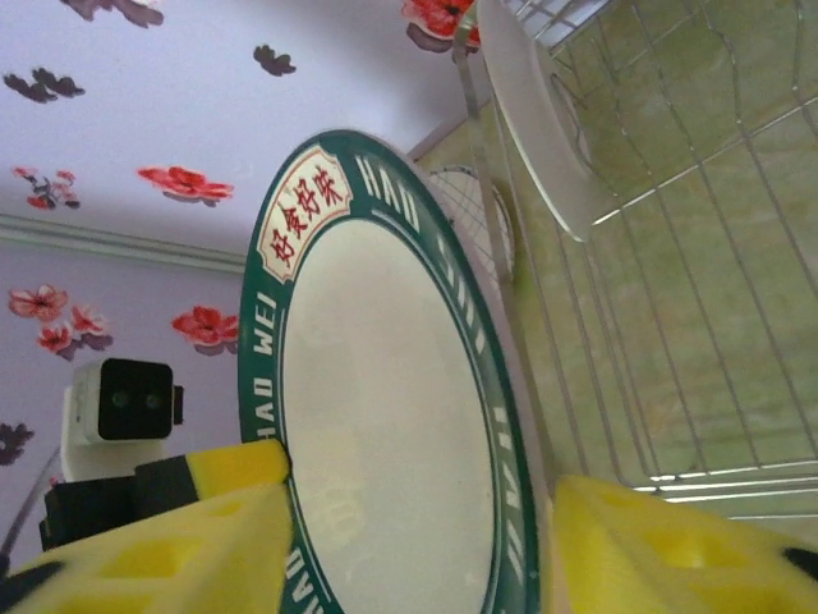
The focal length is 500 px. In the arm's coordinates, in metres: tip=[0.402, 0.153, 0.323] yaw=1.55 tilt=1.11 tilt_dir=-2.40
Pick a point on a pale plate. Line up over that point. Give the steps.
Pale plate: at (537, 128)
Spot straight below the gripper: right of the picture
Gap right in the picture ≈ -0.082 m
Gap up in the picture ≈ 0.188 m
Picture right, in the arm's axes = (cos(yaw), sin(yaw)) = (cos(1.55), sin(1.55)) = (0.021, 1.000)
Picture up, in the arm's axes = (-sin(yaw), cos(yaw)) = (-1.000, 0.021)
Move = gap right · picture right + gap up · picture up = -0.082 · (0.021, 1.000) + 0.188 · (-1.000, 0.021) = (-0.190, -0.078) m
New position = tip + move = (0.402, 0.153) + (-0.190, -0.078) = (0.212, 0.075) m
Length of the move = √((-0.190)² + (-0.078)²) = 0.205 m
Lined up to begin with (within 0.02 m)? 0.205 ≥ 0.02, so no
